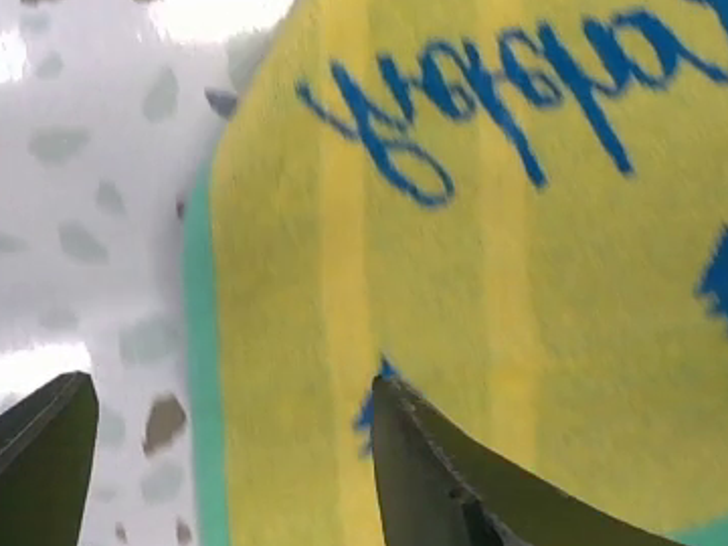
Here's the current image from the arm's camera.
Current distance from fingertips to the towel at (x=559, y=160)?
14.3 centimetres
